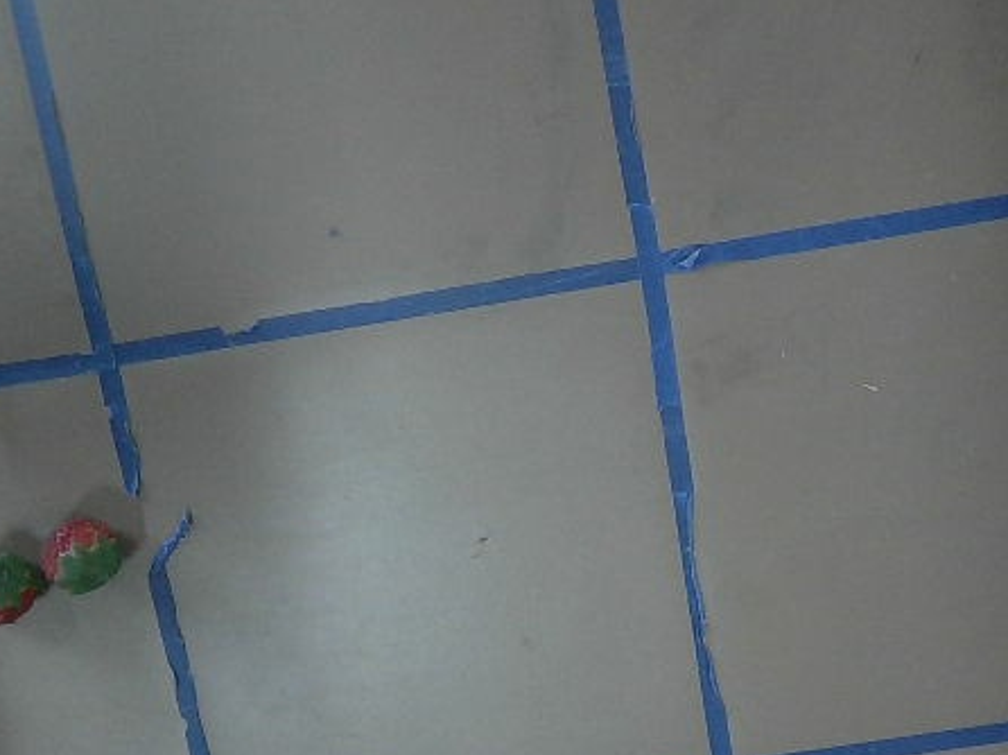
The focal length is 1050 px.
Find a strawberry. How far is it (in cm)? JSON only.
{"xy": [80, 557], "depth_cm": 44.5}
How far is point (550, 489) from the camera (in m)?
0.468
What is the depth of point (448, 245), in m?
0.449
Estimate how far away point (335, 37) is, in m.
0.434
